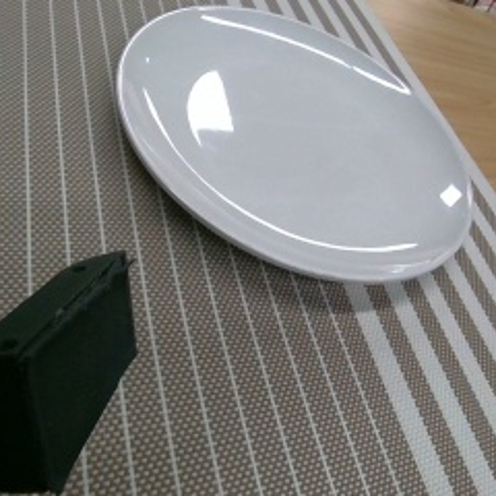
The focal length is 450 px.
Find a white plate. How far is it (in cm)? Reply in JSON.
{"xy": [286, 139], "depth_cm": 25.2}
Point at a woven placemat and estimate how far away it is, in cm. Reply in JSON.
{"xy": [311, 387], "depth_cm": 17.2}
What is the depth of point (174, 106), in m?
0.230
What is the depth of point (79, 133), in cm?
20.0
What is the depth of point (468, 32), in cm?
46.8
